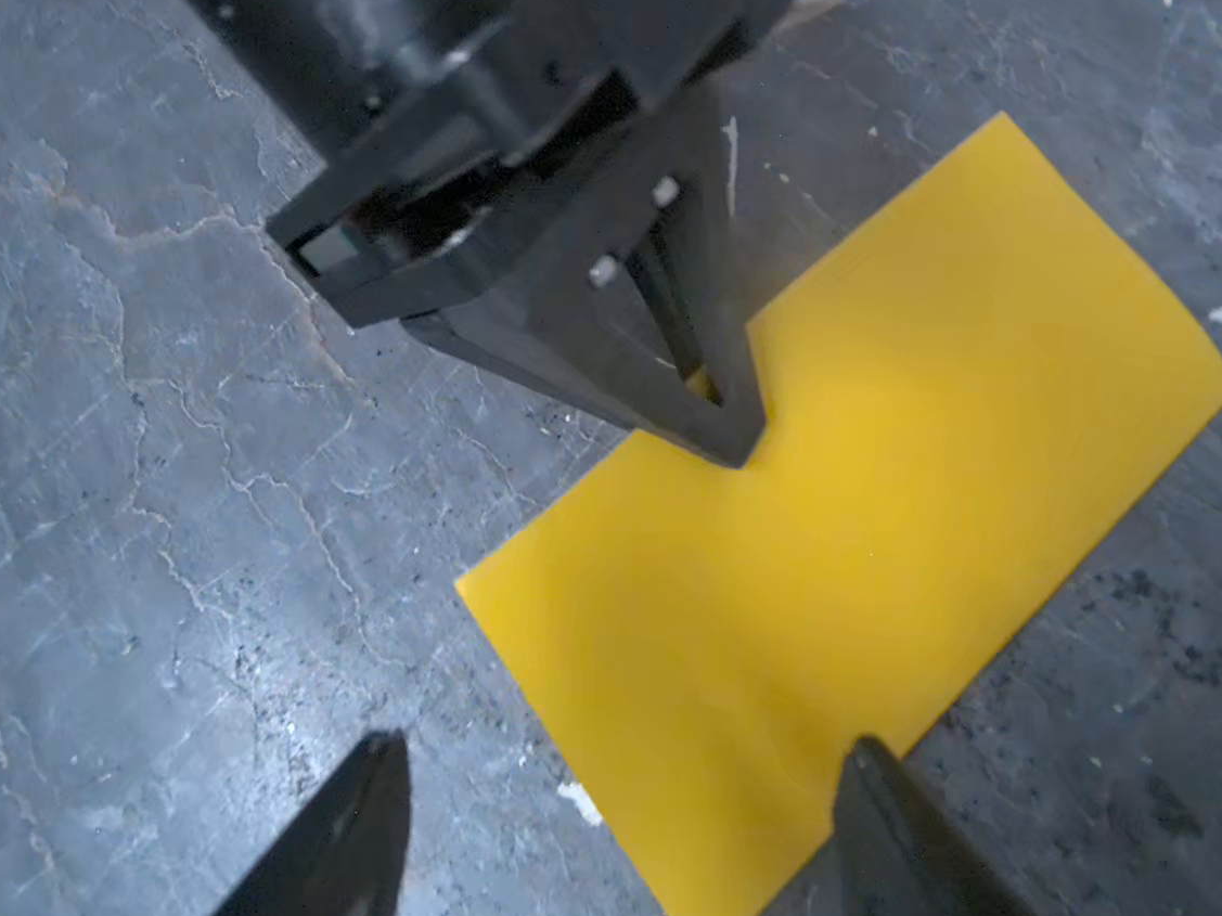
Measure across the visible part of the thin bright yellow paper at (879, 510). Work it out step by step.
Physical size ≈ 20.1 cm
Edge pixels: (578, 779), (1148, 271)
Size in pixels = √((1148 - 578)² + (779 - 271)²) = 764 px
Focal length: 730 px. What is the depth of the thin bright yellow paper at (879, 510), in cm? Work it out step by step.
Distance = focal length · physical size / size in pixels = 730 · 20.1 / 764 = 19.2 cm
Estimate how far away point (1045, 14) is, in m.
0.255
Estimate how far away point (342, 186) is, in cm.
11.1
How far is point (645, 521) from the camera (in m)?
0.183
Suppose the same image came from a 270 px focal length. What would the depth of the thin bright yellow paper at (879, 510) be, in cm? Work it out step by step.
Distance = focal length · physical size / size in pixels = 270 · 20.1 / 764 = 7.1 cm
